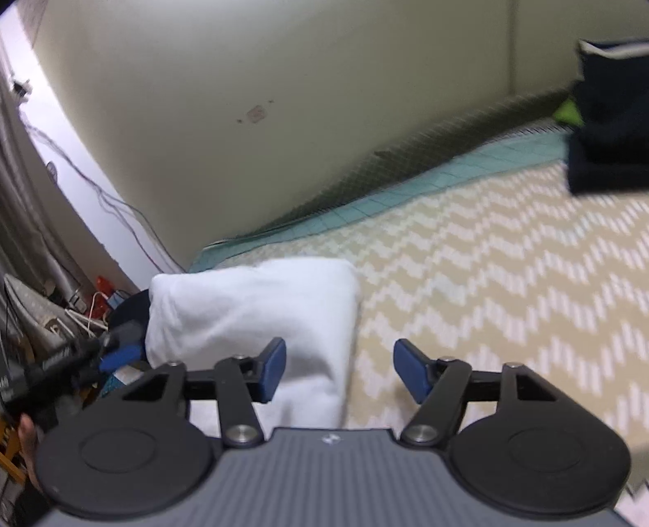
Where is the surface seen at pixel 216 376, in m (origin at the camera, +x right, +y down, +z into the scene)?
(-0.032, 0.033, 0.082)

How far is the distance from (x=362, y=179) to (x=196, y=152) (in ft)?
1.18

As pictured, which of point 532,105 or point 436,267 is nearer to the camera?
point 436,267

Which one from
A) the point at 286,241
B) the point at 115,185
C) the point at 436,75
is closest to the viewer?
the point at 436,75

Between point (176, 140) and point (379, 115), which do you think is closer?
point (379, 115)

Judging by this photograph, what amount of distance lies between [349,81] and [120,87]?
554 mm

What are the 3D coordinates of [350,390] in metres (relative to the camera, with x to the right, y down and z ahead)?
(0.015, 0.074, 0.166)

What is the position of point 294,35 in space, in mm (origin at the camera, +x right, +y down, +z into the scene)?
(-46, -331, 349)

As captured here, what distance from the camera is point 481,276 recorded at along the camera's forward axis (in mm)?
175

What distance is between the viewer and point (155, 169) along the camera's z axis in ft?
2.08

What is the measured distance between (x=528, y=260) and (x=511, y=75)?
286mm

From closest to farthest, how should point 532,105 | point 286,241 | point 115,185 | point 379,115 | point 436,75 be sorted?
point 532,105 < point 436,75 < point 379,115 < point 286,241 < point 115,185

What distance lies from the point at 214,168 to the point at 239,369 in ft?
1.86

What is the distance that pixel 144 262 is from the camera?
0.82m

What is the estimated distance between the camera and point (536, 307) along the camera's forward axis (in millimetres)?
130

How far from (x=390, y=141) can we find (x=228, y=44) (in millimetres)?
312

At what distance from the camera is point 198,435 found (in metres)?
0.05

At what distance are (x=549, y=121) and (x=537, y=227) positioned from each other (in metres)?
0.21

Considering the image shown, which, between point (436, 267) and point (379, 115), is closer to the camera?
point (436, 267)

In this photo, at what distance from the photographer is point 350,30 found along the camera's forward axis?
1.054ft

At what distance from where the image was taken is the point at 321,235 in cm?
41.2

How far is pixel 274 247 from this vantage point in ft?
1.60

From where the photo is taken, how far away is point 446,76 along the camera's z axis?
0.32m
